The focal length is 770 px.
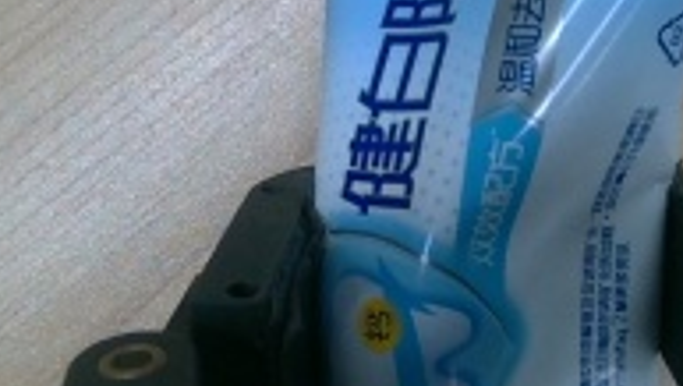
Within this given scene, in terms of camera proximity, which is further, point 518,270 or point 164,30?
point 164,30

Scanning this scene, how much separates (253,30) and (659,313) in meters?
0.068

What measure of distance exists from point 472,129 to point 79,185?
0.067m

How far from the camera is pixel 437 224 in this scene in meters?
0.078

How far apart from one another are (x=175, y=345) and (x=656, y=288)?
52 millimetres

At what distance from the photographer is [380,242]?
8.0 cm

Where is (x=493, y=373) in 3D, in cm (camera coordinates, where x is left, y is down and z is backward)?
(-1.6, 1.8, -7.7)

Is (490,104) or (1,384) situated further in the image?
(1,384)

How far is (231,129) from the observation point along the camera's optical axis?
0.380 feet

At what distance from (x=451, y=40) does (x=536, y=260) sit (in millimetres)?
24

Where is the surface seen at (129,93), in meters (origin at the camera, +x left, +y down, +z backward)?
(0.031, -0.015, -0.116)

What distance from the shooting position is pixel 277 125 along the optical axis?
115 millimetres

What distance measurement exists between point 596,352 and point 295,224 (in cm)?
3.5

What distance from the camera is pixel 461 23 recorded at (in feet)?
0.255

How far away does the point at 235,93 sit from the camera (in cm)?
11.5

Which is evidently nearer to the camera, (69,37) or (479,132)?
(479,132)

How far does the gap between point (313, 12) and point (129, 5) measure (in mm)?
27

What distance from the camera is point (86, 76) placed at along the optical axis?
117 millimetres

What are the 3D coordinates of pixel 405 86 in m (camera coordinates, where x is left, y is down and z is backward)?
(-0.007, -0.011, -0.080)

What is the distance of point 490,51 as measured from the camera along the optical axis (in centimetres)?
7.7

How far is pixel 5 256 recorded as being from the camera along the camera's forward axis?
0.121m
